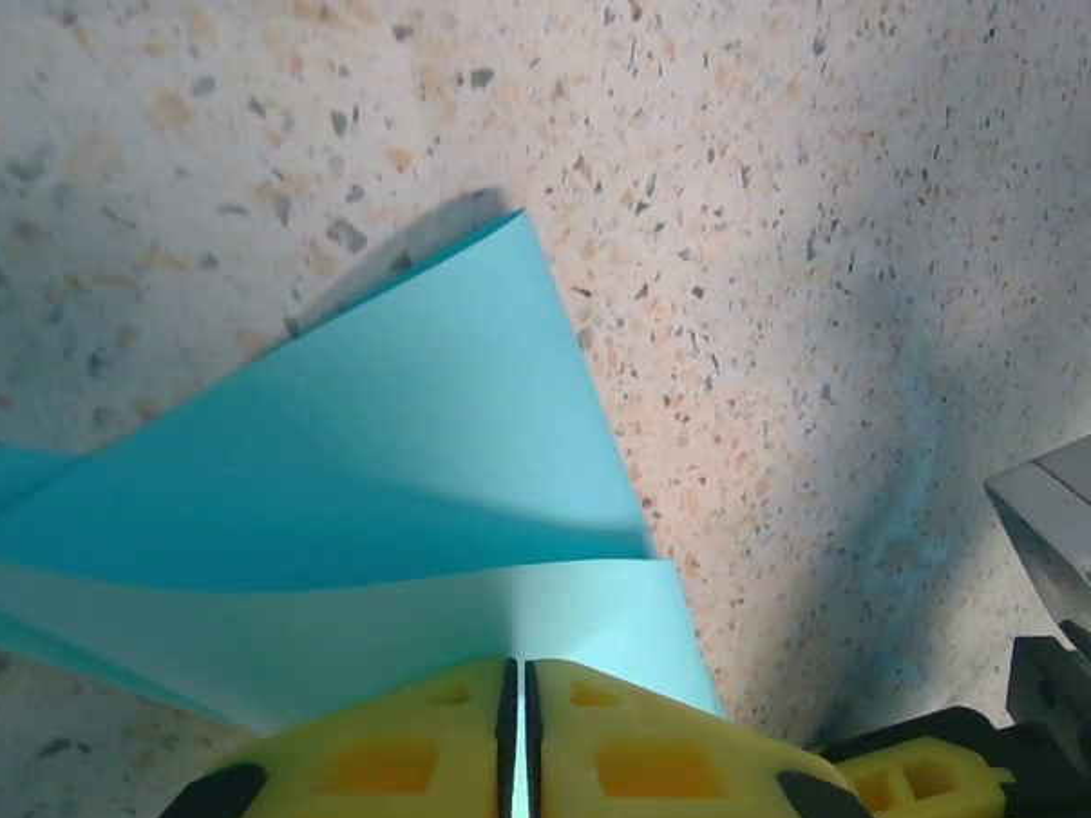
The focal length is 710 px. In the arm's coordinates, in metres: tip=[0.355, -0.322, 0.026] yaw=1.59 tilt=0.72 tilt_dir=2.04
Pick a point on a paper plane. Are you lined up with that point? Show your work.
Paper plane: at (386, 489)
Spot straight below the gripper: (481, 664)
Error right in the picture ≈ -0.011 m
Error up in the picture ≈ 0.026 m
Picture right, in the arm's axes = (cos(yaw), sin(yaw)) = (cos(1.59), sin(1.59)) = (-0.019, 1.000)
Picture up, in the arm's axes = (-sin(yaw), cos(yaw)) = (-1.000, -0.019)
Move = error right × picture right + error up × picture up = -0.011 × (-0.019, 1.000) + 0.026 × (-1.000, -0.019) = (-0.026, -0.011) m
Target = tip + move = (0.355, -0.322) + (-0.026, -0.011) = (0.329, -0.333) m
Length of the move = √((-0.026)² + (-0.011)²) = 0.028 m
Lined up (within 0.02 m)? 0.028 ≥ 0.02, so no
